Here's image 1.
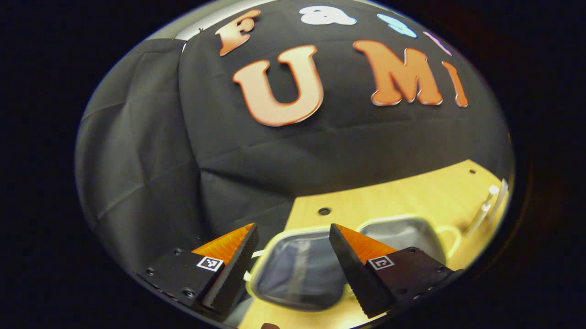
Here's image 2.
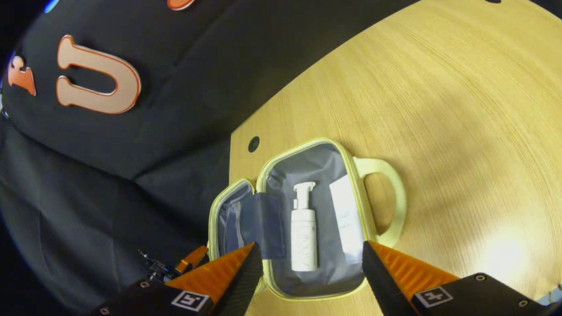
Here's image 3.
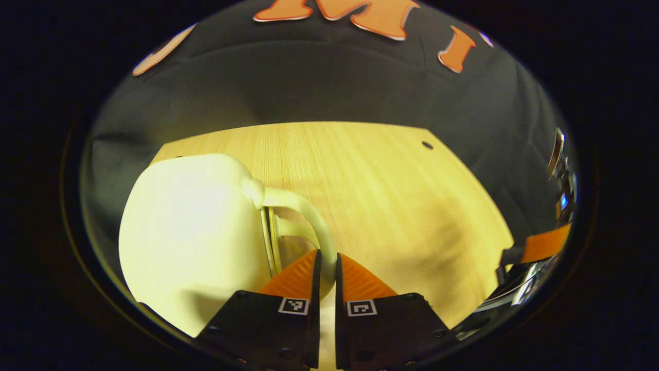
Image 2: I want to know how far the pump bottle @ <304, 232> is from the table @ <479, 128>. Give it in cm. Around 34.7 cm, point to point.
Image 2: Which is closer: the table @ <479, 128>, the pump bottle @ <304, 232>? The nearer one is the table.
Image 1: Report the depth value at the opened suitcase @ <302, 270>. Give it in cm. It's roughly 29.6 cm from the lens.
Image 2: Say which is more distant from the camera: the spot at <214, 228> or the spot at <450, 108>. It's the spot at <214, 228>.
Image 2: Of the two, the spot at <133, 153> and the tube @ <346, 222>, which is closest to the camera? The tube @ <346, 222> is nearer the lens.
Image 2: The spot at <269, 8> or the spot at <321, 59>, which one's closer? Looks like the spot at <269, 8>.
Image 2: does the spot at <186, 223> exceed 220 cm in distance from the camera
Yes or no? No
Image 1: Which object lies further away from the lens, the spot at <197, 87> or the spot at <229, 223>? The more distant is the spot at <229, 223>.
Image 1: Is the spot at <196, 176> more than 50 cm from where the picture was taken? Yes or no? Yes
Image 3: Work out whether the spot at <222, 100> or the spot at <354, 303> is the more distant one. The spot at <222, 100> is the farther one.
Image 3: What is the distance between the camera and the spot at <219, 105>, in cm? Roughly 31.4 cm from the viewpoint.
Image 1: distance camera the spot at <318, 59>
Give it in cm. 37.2 cm, roughly.
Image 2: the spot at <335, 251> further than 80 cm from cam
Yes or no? No
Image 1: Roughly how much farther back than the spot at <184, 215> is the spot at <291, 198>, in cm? The spot at <291, 198> is farther by 27.4 cm.
